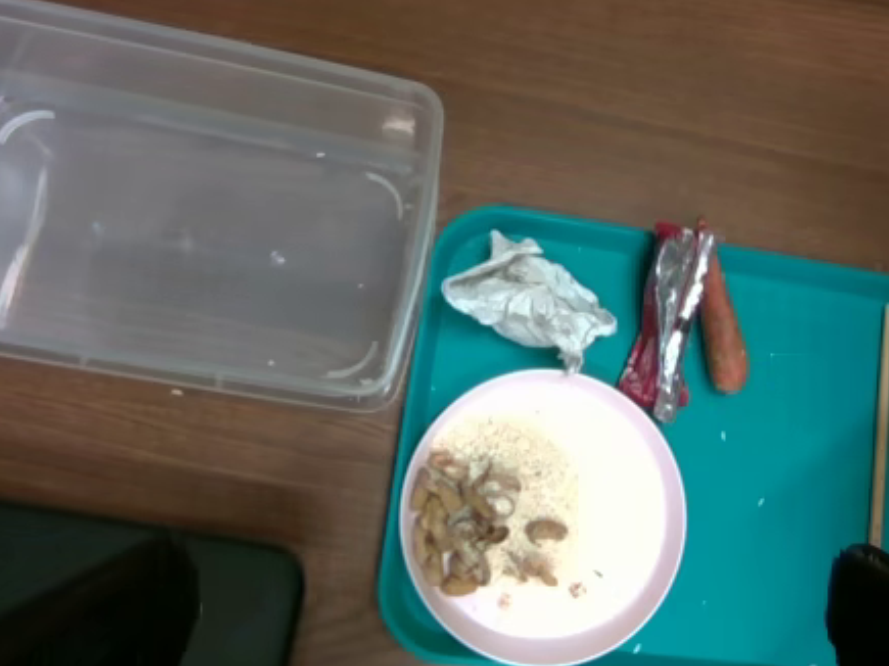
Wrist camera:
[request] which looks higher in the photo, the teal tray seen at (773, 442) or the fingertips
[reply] The teal tray seen at (773, 442)
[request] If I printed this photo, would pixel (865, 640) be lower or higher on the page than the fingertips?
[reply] Lower
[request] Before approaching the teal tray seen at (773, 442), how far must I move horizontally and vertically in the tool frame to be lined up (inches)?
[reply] 7.3 in right, 8.2 in down
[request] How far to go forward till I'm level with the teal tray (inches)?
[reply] Around 12.8 in
